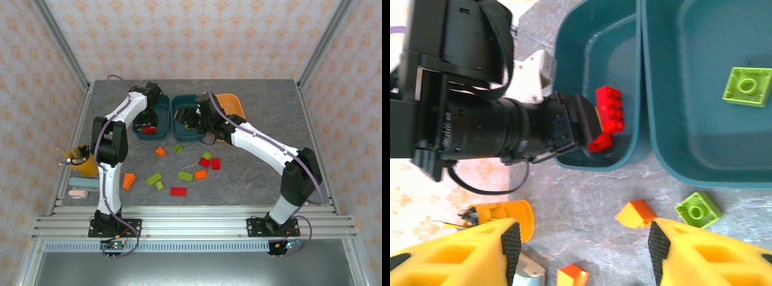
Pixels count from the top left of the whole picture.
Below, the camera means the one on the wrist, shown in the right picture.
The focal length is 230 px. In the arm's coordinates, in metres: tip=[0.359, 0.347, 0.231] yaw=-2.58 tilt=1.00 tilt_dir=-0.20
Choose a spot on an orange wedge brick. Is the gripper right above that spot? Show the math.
Orange wedge brick: pixel (634, 214)
Where the gripper would land: (740, 198)
Gap right in the picture ≈ -0.105 m
Gap up in the picture ≈ -0.022 m
Picture right, in the arm's axes = (cos(yaw), sin(yaw)) = (cos(-2.58), sin(-2.58)) = (-0.846, -0.533)
Picture up, in the arm's axes = (-sin(yaw), cos(yaw)) = (0.533, -0.846)
Move = gap right * picture right + gap up * picture up = -0.105 * (-0.846, -0.533) + (-0.022) * (0.533, -0.846) = (0.077, 0.075) m
Target = tip + move = (0.359, 0.347) + (0.077, 0.075) = (0.436, 0.422) m
Length of the move = sqrt(0.077^2 + 0.075^2) = 0.107 m
Lined up (within 0.02 m)? 0.107 >= 0.02, so no
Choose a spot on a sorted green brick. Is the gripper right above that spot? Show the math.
Sorted green brick: pixel (748, 86)
Where the gripper would land: (740, 198)
Gap right in the picture ≈ 0.022 m
Gap up in the picture ≈ 0.106 m
Picture right, in the arm's axes = (cos(yaw), sin(yaw)) = (cos(-2.58), sin(-2.58)) = (-0.846, -0.533)
Picture up, in the arm's axes = (-sin(yaw), cos(yaw)) = (0.533, -0.846)
Move = gap right * picture right + gap up * picture up = 0.022 * (-0.846, -0.533) + 0.106 * (0.533, -0.846) = (0.038, -0.101) m
Target = tip + move = (0.359, 0.347) + (0.038, -0.101) = (0.397, 0.246) m
Length of the move = sqrt(0.038^2 + (-0.101)^2) = 0.108 m
Lined up (within 0.02 m)? 0.108 >= 0.02, so no
